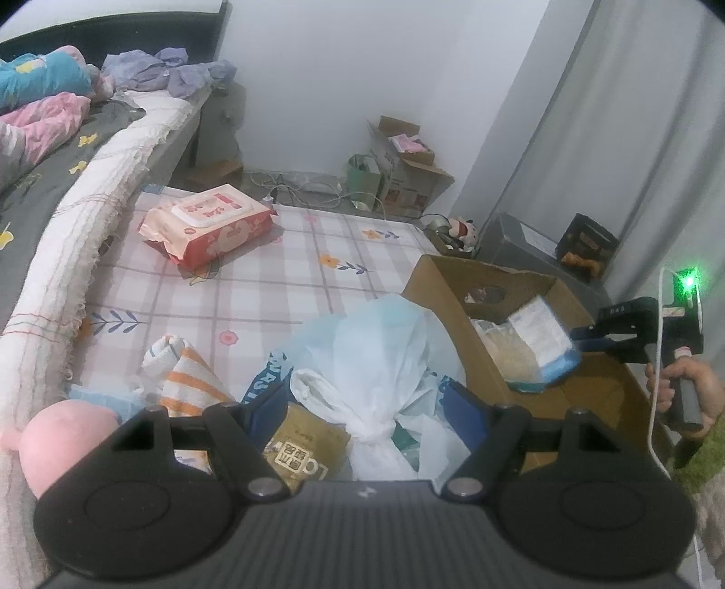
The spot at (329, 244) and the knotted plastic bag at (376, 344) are 322 mm apart.
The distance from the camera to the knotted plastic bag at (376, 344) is 268 mm.
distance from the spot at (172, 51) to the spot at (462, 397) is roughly 1816 mm
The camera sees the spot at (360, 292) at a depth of 482 mm.
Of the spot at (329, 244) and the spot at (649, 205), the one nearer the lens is the spot at (329, 244).
